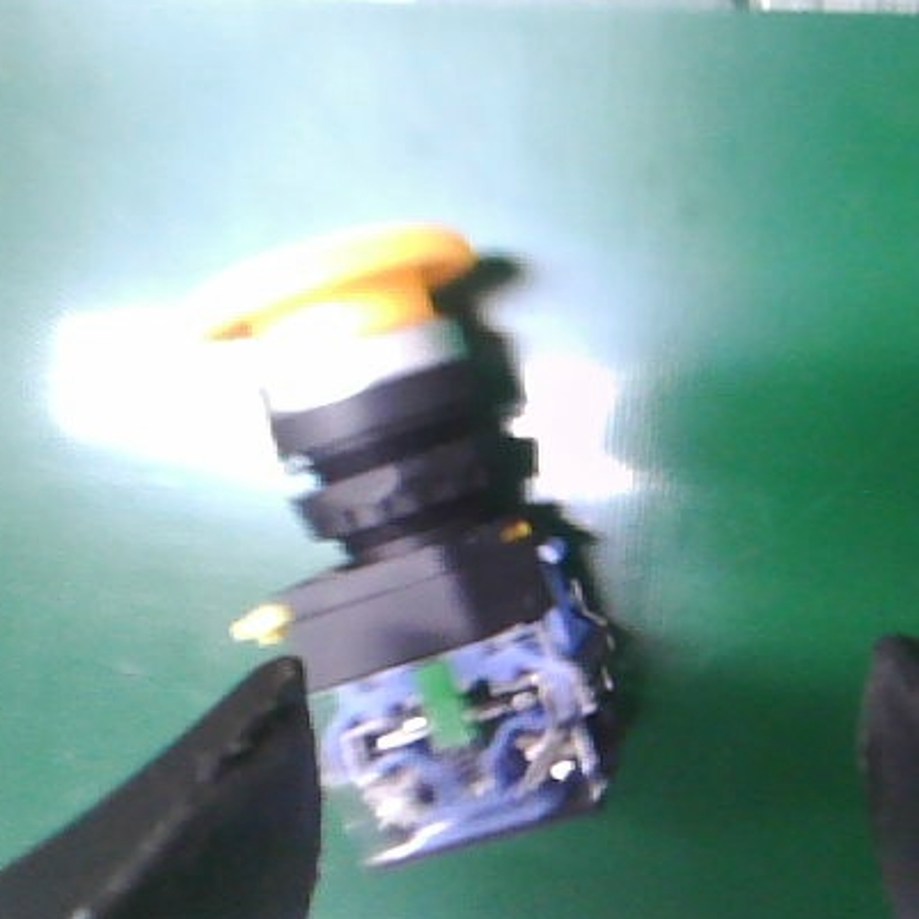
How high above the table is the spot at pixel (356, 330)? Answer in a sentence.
Its height is 3.0 centimeters.
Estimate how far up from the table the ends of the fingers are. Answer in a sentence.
I'd estimate 6.0 centimeters.
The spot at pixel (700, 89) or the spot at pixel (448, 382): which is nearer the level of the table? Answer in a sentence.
It's the spot at pixel (700, 89).
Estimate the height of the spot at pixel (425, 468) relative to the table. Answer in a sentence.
It's 2.8 centimeters up.
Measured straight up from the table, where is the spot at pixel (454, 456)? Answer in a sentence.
Its height is 2.5 centimeters.
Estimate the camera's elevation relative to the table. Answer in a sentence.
The camera is at 17.7 centimeters.
